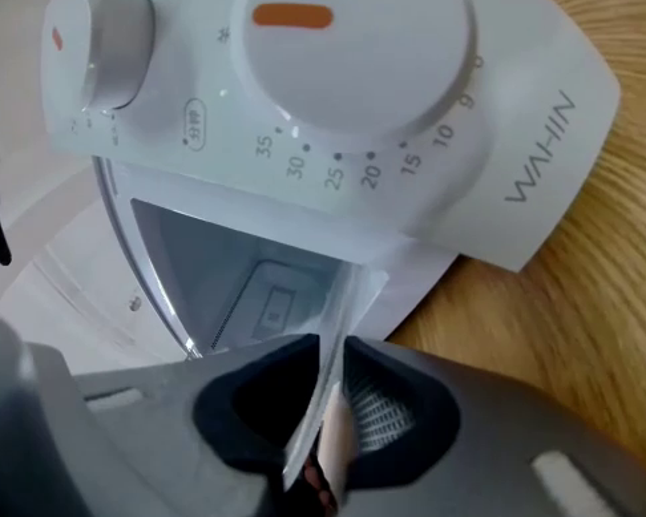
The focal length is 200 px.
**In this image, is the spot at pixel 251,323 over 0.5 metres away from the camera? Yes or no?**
no

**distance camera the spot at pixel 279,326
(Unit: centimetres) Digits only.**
42.7

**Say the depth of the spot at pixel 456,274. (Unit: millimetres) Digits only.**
124

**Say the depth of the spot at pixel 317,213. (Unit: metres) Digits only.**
0.097

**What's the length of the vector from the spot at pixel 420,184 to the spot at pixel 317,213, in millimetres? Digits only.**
58

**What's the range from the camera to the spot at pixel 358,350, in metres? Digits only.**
0.094

